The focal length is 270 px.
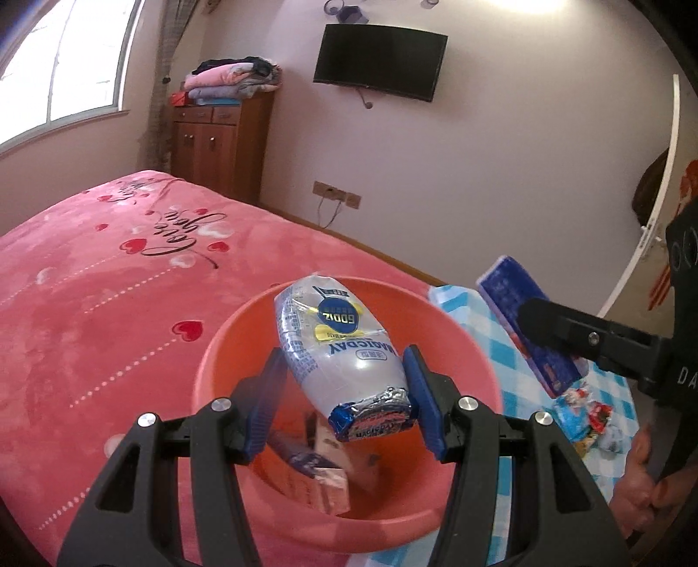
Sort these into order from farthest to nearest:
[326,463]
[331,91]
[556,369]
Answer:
[331,91], [326,463], [556,369]

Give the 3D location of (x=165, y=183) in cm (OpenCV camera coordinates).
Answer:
(-79.9, -45.2, 93.8)

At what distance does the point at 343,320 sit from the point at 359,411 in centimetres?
4.4

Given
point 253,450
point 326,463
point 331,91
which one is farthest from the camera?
point 331,91

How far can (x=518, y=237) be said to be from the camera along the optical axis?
1250 mm

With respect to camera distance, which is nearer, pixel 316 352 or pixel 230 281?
pixel 316 352

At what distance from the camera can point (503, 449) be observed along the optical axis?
5.9cm

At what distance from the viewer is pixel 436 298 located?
579 millimetres

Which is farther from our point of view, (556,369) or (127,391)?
(127,391)

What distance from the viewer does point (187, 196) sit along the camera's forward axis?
2.804ft

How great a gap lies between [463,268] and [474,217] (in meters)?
0.318

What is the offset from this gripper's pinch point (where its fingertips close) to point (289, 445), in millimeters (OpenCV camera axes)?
(-52, 118, 87)

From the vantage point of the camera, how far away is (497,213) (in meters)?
1.259

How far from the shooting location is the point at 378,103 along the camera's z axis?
126.7 cm

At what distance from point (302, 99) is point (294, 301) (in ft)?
5.945

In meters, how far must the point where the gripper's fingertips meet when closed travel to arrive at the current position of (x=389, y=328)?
0.142

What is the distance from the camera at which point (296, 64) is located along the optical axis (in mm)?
1315

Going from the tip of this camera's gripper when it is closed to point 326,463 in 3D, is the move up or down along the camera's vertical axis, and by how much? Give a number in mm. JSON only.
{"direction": "down", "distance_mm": 117}

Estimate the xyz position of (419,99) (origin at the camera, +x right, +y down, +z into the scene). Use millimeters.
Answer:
(383, -959, 1100)

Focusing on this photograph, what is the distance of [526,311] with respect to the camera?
0.325ft

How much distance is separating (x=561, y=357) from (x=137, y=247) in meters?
0.815

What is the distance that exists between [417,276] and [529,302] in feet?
5.314

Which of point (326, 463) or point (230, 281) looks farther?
point (230, 281)

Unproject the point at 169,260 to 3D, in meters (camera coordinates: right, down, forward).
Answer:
(-0.426, -0.061, 0.551)

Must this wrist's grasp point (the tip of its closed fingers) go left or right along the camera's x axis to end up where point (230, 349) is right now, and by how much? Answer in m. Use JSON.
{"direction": "left", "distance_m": 0.080}

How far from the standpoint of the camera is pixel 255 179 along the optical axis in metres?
1.815

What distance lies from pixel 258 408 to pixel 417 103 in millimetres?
1561
